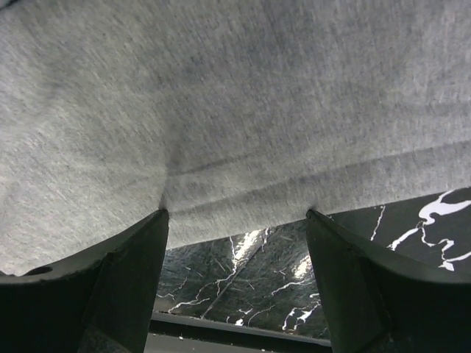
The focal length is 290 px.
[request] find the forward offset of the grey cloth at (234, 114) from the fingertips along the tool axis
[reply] For the fingertips to be even with the grey cloth at (234, 114), the arm must advance 1.2 cm.
